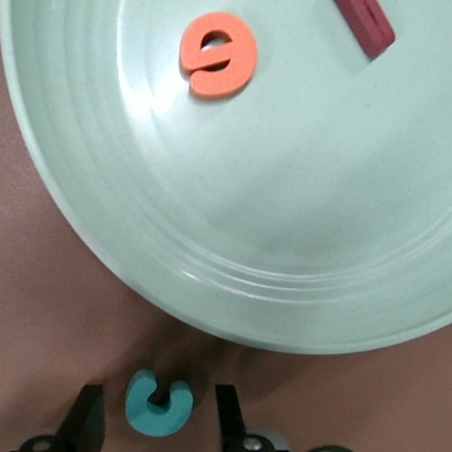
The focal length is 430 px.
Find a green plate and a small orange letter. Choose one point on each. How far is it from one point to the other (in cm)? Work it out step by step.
Green plate: pixel (340, 207), depth ≈ 15.3 cm
Small orange letter: pixel (219, 70), depth ≈ 14.4 cm
Gap across the image ≈ 6.3 cm
Depth gap = 15.3 - 14.4 = 0.9 cm
Straight-line distance = sqrt(gap across the image^2 + depth gap^2) = sqrt(6.3^2 + 0.9^2) = 6.4 cm
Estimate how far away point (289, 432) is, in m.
0.17
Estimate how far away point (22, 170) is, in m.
0.15
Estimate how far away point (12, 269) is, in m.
0.15
